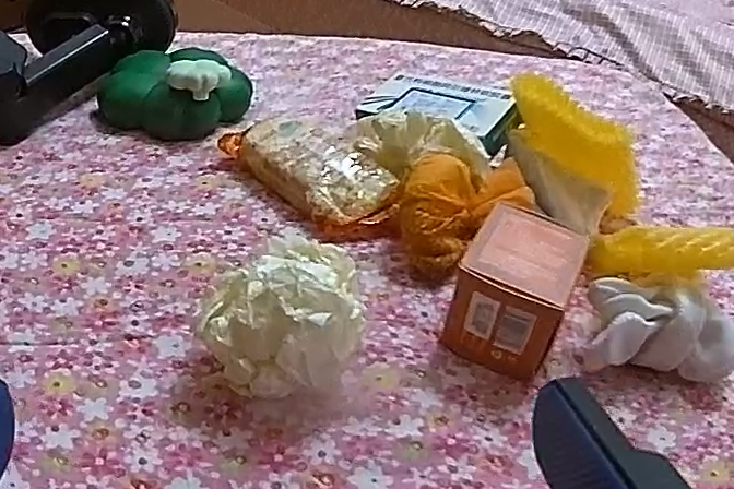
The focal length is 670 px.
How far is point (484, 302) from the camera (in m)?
0.24
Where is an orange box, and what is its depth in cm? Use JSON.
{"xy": [518, 276], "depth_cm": 23.6}
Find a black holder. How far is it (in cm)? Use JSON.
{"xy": [106, 14], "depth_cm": 44.0}
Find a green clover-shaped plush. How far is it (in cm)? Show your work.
Location: (185, 94)
Endpoints: (99, 93), (251, 93)
Span in the image = 251 - 99 = 152 px
Real span ≈ 9.3 cm
Distance = focal length * real span / span in the image = 670 * 9.3 / 152 = 41.0 cm
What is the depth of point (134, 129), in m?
0.40
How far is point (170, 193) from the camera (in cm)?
34.3
